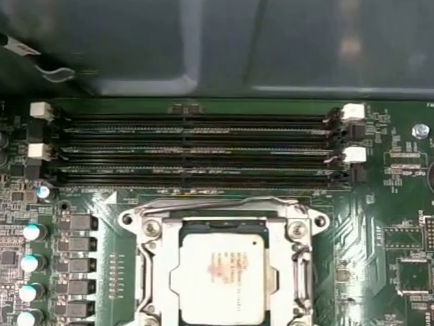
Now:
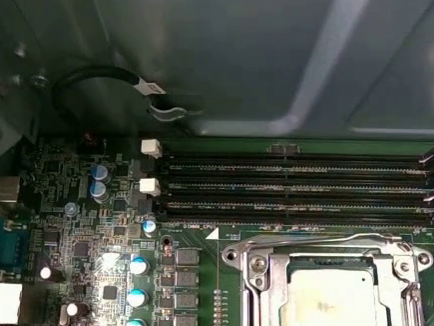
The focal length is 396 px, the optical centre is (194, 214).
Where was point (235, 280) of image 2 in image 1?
[132, 244]
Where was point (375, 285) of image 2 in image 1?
[266, 248]
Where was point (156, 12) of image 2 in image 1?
out of view
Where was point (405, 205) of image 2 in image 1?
[306, 167]
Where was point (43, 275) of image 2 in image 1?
out of view
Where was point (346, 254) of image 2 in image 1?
[243, 217]
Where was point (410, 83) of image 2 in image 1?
[292, 40]
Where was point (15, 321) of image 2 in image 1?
out of view
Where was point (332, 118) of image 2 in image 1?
[228, 77]
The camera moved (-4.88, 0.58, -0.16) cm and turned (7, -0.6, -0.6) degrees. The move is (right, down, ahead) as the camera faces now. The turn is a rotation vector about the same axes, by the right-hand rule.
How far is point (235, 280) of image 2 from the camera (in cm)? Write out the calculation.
In image 1: (132, 244)
Lens distortion: small
Corrected for the turn = (132, 244) rotated by (-7, 0.6, 0.6) degrees = (135, 293)
Disparity in x = 135 - 235 = -100 px
Pixels from centre = 135 - 194 = -59 px
Depth = (focal length * move right - pixels from centre * move ahead) / disparity = (396 * (-4.88) - (-59) * (-0.16)) / (-100) = (-1932.48 - 9.44) / (-100) = -1941.92 / (-100) = 19.4 cm
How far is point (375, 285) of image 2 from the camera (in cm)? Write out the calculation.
In image 1: (266, 248)
Lens distortion: small
Corrected for the turn = (266, 248) rotated by (-7, 0.6, 0.6) degrees = (271, 298)
Disparity in x = 271 - 375 = -104 px
Pixels from centre = 271 - 194 = 77 px
Depth = (focal length * move right - pixels from centre * move ahead) / disparity = (396 * (-4.88) - 77 * (-0.16)) / (-104) = (-1932.48 - (-12.32)) / (-104) = -1920.16 / (-104) = 18.5 cm
